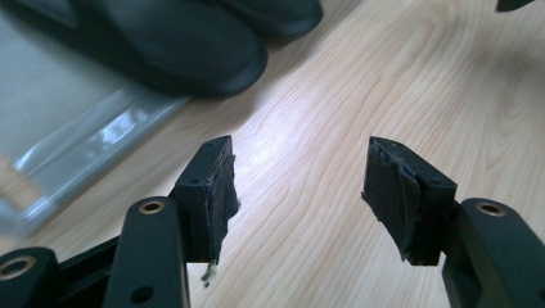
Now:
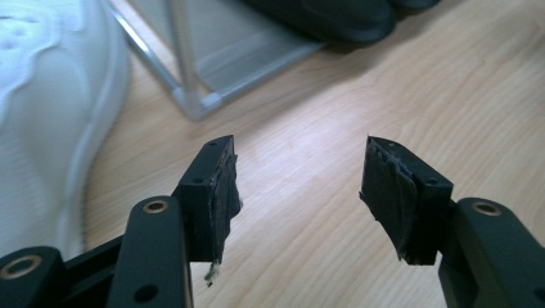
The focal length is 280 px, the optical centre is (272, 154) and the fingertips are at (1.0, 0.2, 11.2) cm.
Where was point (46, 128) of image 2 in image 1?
out of view
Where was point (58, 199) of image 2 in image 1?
out of view
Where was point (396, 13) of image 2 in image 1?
[274, 41]
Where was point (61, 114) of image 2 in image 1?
out of view
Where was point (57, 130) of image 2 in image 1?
out of view
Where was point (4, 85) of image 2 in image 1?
out of view
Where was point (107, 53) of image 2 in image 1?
out of view
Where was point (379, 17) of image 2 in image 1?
[244, 57]
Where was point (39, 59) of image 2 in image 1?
out of view
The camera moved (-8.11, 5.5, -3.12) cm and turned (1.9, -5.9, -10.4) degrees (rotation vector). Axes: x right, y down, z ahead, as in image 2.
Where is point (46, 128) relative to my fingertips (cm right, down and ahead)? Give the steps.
In image 1: out of view, so can't triangulate
Estimated depth ≈ 13.7 cm
Right of the camera = (x - centre x) * depth / focal length = (46 - 272) * 13.7 / 280 = -11.1 cm
Down from the camera = (y - centre y) * depth / focal length = (128 - 154) * 13.7 / 280 = -1.3 cm
Offset = (right, down, depth) - fingertips = (-11.1, -1.3, 13.7) - (1.0, 0.2, 11.2) = (-12.1, -1.5, 2.5) cm
Would closing now pinch that exact spot? no
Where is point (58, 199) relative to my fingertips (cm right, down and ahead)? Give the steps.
In image 1: out of view, so can't triangulate
Estimated depth ≈ 14.0 cm
Right of the camera = (x - centre x) * depth / focal length = (58 - 272) * 14.0 / 280 = -10.7 cm
Down from the camera = (y - centre y) * depth / focal length = (199 - 154) * 14.0 / 280 = 2.2 cm
Offset = (right, down, depth) - fingertips = (-10.7, 2.2, 14.0) - (1.0, 0.2, 11.2) = (-11.7, 2.0, 2.8) cm
Would closing now pinch that exact spot? no
